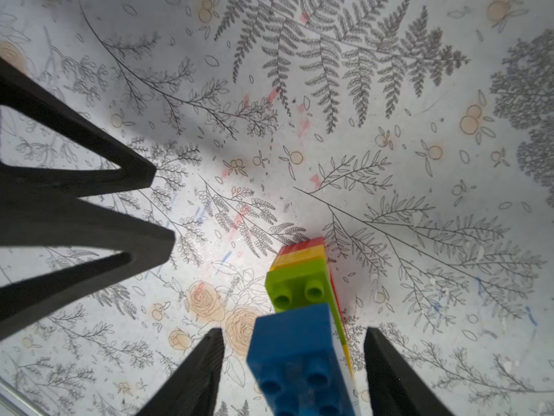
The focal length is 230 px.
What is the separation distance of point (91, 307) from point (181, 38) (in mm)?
207

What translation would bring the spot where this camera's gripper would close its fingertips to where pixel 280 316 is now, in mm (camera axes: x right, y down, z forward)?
(-6, -10, 0)

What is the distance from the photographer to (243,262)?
174mm

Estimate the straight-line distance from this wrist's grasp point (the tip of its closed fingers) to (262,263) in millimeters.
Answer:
79

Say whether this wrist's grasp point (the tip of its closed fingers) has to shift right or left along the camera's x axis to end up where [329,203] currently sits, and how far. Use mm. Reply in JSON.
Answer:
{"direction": "right", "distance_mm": 29}

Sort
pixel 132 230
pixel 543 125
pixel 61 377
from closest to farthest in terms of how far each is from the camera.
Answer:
pixel 132 230 < pixel 543 125 < pixel 61 377

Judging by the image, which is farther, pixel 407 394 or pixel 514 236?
pixel 514 236

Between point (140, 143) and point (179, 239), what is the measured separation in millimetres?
71

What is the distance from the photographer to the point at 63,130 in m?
0.113

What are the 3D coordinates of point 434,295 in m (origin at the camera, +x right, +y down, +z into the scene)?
(0.108, 0.055, 0.151)

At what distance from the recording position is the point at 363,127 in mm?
147

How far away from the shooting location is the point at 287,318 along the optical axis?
0.093 m

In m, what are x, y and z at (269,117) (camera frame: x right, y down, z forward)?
(-0.004, -0.057, 0.158)

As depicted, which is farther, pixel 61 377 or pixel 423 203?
pixel 61 377

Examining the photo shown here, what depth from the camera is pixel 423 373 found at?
6.24 inches

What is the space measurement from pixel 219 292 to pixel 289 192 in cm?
9.0

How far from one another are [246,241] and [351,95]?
0.117 m

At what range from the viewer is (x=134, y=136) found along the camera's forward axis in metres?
0.178

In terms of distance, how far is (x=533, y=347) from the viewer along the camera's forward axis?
143 mm

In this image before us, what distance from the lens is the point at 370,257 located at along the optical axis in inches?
6.14

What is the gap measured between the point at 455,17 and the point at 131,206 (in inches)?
9.68

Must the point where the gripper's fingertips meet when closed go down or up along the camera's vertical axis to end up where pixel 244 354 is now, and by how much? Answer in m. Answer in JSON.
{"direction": "down", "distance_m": 0.055}

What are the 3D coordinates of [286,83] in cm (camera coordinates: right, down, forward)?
(0.7, -7.6, 15.3)

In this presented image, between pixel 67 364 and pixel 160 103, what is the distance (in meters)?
0.224

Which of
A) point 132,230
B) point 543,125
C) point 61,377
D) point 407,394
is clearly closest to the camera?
point 407,394

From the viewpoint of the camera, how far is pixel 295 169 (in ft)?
0.520
